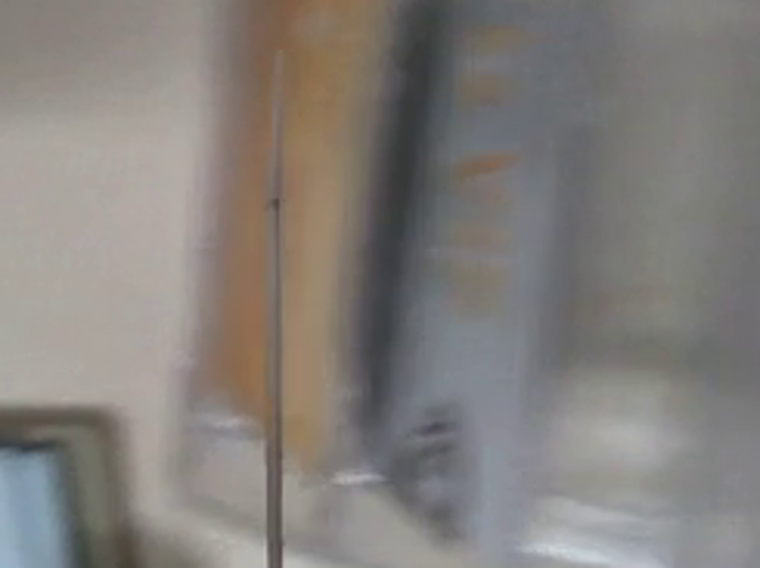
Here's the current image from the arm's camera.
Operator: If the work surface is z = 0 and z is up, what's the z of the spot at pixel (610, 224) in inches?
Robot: 0.0 in.
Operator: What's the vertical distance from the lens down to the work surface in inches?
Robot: 9.0 in.
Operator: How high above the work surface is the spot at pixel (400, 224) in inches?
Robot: 1.6 in.
